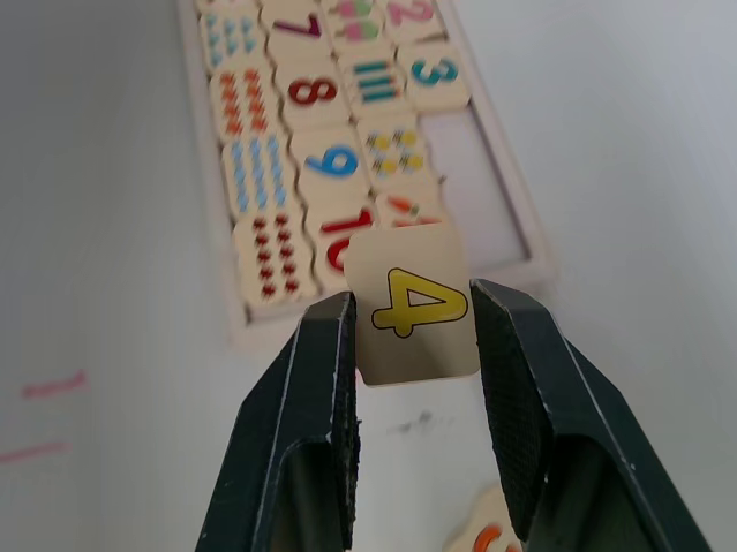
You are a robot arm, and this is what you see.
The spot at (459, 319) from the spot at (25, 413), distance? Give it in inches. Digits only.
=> 6.1
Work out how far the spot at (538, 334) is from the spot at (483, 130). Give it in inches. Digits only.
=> 5.7
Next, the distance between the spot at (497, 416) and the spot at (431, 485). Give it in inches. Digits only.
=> 3.3
